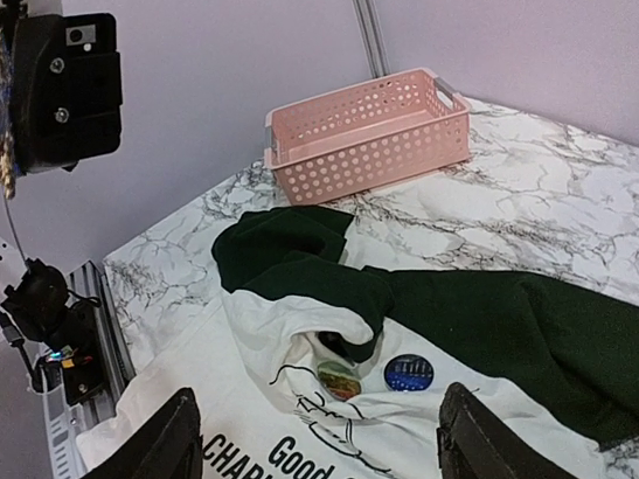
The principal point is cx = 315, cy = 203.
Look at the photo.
Assuming the axes x right, y down, z forward, what is the location of the smaller badge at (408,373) in cm relative to the camera?
Answer:
(8.2, 14.9, 32.1)
